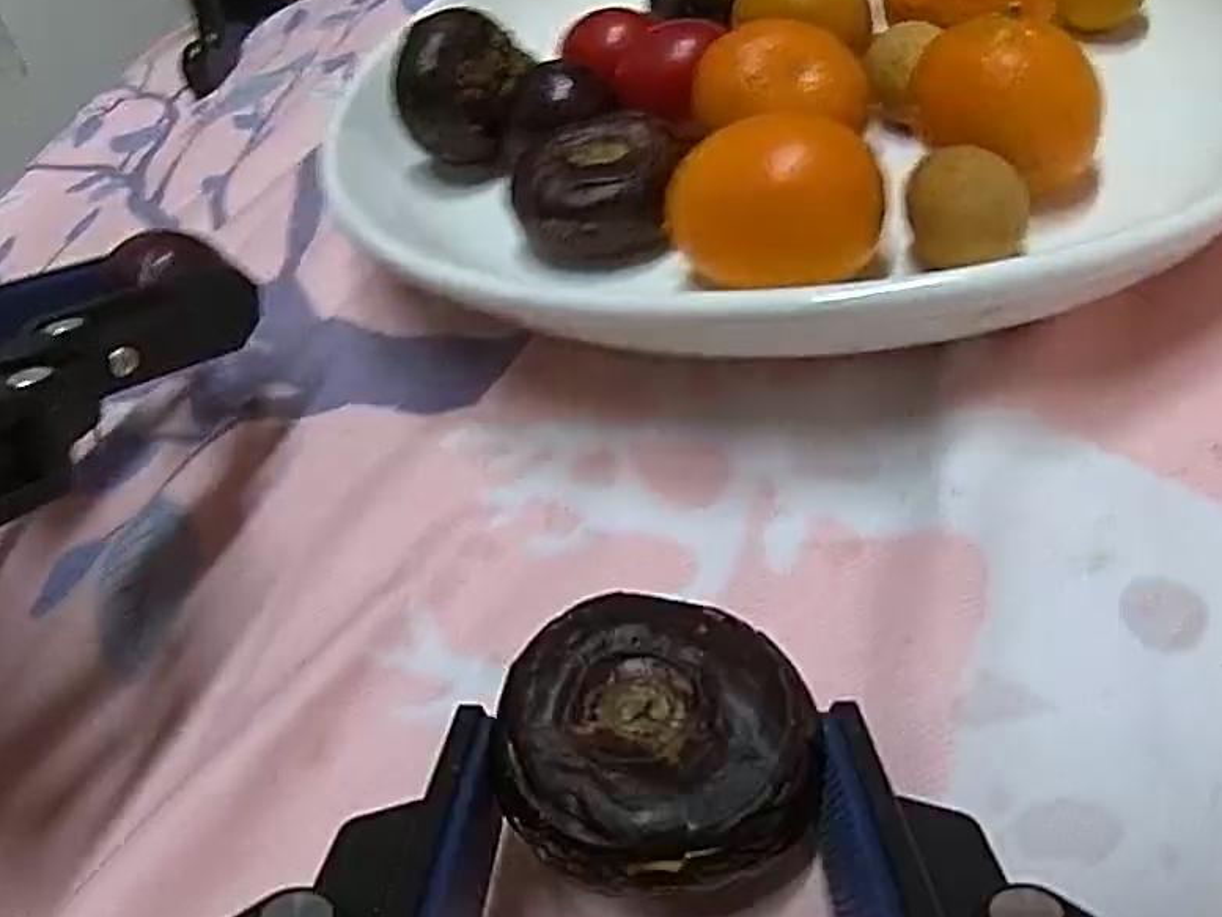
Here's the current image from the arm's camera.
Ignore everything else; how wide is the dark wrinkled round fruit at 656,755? 38 millimetres
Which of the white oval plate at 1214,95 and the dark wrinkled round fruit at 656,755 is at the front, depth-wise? The dark wrinkled round fruit
